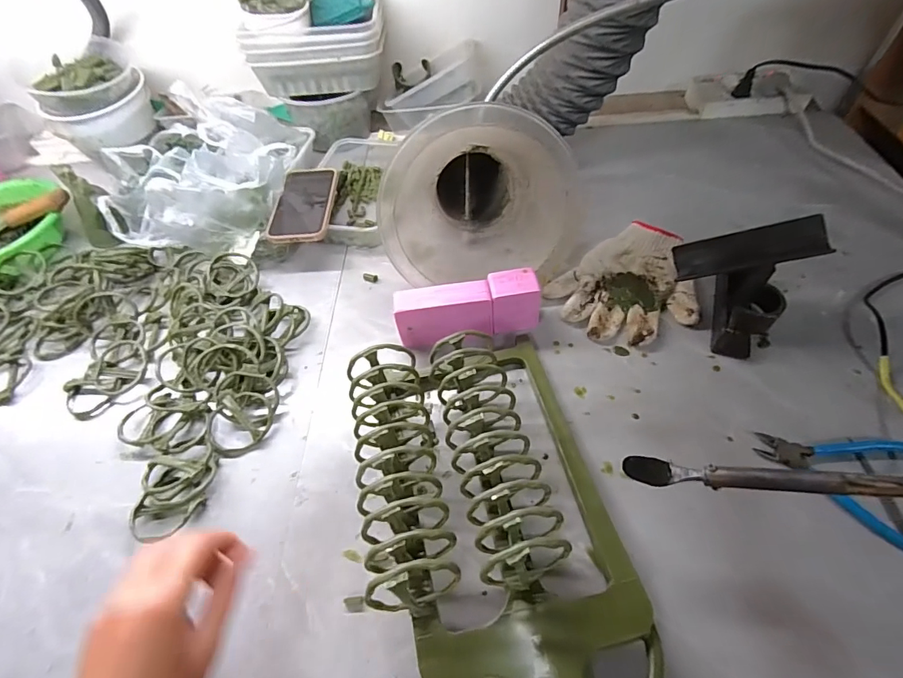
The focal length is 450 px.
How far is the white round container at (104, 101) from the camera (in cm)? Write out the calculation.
Endpoints: (89, 40), (152, 134)
Actual size: about 19.0 cm
Apparent size = sqrt((152 - 89)^2 + (134 - 40)^2) = 113 px
Distance from the camera = focal length * actual size / apparent size = 450 * 19.0 / 113 = 75.7 cm
